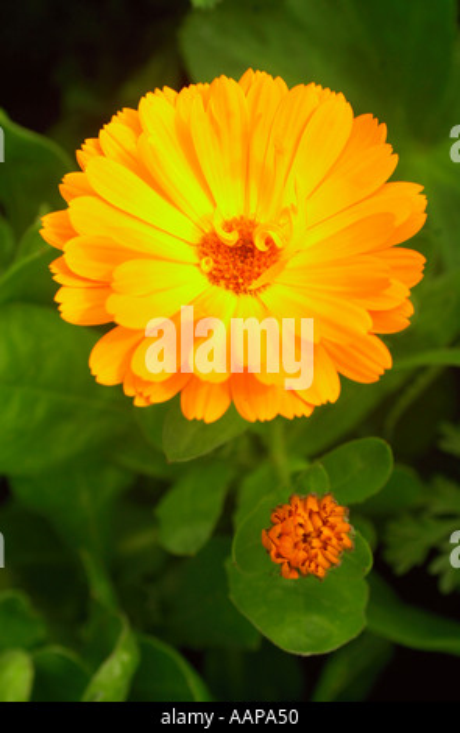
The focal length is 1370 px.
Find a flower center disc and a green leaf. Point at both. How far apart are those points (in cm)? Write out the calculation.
Flower center disc: pixel (236, 256), depth ≈ 25.3 cm
Green leaf: pixel (300, 596), depth ≈ 24.6 cm
Offset across the image ≈ 6.3 cm
Depth offset = 25.3 - 24.6 = 0.7 cm
Straight-line distance = sqrt(offset across the image^2 + depth offset^2) = sqrt(6.3^2 + 0.7^2) = 6.3 cm
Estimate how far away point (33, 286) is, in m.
0.28
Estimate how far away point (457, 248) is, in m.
0.31
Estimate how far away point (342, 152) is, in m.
0.23
